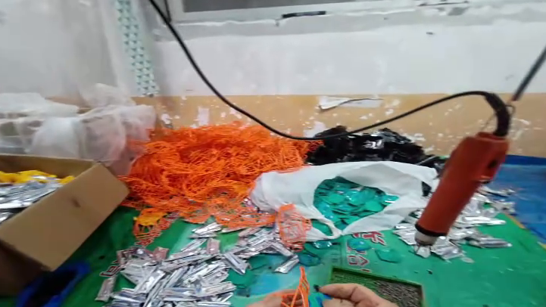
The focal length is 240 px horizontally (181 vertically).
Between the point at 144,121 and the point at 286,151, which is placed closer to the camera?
the point at 286,151

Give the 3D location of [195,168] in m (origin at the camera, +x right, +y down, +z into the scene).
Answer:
(-0.223, 0.059, 0.696)

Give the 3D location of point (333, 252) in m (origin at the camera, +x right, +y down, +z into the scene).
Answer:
(0.120, 0.257, 0.431)

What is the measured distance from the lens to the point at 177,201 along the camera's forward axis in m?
0.62

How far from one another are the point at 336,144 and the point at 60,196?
0.73 meters

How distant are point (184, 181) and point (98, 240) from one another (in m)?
0.27

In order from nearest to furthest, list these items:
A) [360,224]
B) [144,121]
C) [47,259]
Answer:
[47,259] < [360,224] < [144,121]

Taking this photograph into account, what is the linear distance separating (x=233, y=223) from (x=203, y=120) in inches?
26.86

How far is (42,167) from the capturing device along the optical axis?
0.57 meters

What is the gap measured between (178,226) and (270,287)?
295mm

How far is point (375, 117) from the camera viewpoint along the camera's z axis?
0.92 metres

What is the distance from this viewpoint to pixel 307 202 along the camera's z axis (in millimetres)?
535

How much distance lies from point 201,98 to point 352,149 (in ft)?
2.11

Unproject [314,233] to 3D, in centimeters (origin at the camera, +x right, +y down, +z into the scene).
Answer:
(8.5, 21.5, 45.6)

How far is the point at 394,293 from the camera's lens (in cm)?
31.4

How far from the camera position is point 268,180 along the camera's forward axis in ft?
2.04

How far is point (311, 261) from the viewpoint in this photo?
0.41 metres

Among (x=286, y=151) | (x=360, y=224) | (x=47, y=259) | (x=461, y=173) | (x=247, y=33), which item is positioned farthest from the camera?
(x=247, y=33)

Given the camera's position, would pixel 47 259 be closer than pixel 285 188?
Yes

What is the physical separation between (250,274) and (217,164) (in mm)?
441

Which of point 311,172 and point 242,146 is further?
point 242,146

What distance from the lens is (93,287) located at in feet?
1.19

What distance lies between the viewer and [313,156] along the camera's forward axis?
2.514ft
